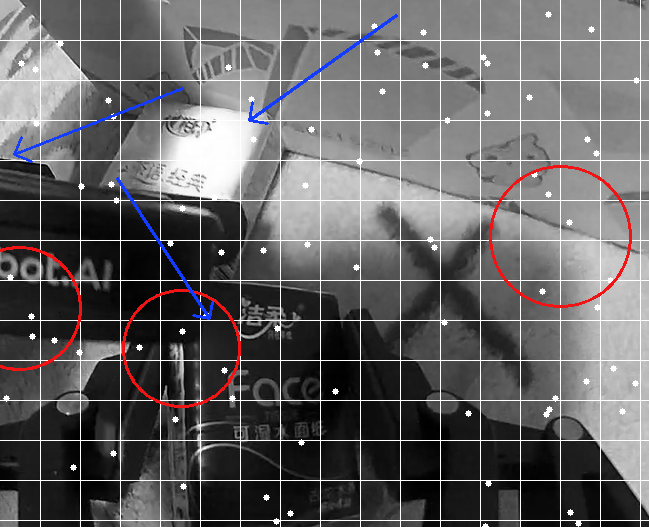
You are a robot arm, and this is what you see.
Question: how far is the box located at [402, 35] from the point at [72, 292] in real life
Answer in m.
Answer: approximately 0.081 m

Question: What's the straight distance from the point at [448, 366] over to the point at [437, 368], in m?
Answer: approximately 0.004 m

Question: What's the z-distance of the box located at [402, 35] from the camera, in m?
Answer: approximately 0.085 m

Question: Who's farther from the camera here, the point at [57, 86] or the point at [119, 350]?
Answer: the point at [57, 86]

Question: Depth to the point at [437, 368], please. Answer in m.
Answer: approximately 0.127 m

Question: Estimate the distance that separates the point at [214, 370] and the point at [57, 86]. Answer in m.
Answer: approximately 0.208 m

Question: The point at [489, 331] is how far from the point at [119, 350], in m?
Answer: approximately 0.122 m

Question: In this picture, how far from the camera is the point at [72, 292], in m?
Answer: approximately 0.051 m

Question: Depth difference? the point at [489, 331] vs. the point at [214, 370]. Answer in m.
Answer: approximately 0.034 m

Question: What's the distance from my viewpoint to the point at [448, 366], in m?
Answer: approximately 0.127 m

